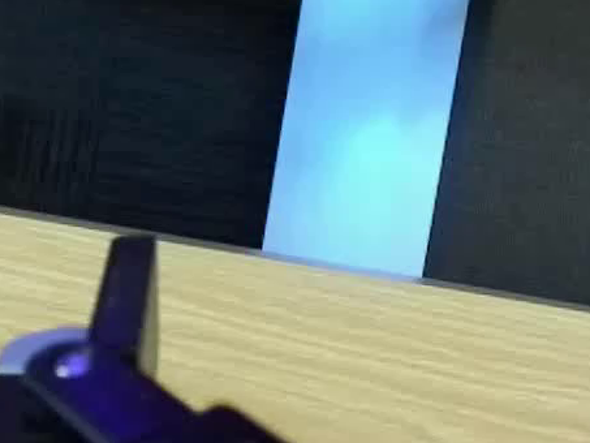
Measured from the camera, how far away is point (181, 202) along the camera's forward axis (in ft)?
4.044

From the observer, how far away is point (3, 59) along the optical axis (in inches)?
45.20

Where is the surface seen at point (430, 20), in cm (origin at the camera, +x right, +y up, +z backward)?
(11.1, 16.7, -78.5)

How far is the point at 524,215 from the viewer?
724mm

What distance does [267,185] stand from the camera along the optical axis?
1.260 meters

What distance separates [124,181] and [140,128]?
7.1 cm

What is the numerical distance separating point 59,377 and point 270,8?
1.147 meters

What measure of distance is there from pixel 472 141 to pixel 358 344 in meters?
0.282

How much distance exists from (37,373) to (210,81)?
1.123 meters

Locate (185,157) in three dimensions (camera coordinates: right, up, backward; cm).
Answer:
(-14.2, 8.4, -122.4)

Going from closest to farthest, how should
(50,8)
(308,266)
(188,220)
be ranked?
(308,266)
(50,8)
(188,220)

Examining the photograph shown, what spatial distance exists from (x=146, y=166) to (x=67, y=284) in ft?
2.614

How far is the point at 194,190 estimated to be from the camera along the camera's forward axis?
1.234 meters

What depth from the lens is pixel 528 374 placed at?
1.638 ft

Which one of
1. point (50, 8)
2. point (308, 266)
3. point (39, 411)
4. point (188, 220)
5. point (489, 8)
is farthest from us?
point (188, 220)

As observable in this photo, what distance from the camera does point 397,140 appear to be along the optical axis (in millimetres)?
828

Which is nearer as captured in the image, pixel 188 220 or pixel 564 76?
pixel 564 76

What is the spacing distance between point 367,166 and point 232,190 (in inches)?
15.11

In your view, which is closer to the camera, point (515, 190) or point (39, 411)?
point (39, 411)

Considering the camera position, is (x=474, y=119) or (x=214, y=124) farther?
(x=214, y=124)

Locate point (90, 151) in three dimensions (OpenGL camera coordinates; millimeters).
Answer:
(-259, 89, -1192)

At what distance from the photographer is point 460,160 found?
71.3cm

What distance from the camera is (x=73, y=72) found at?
3.843 feet
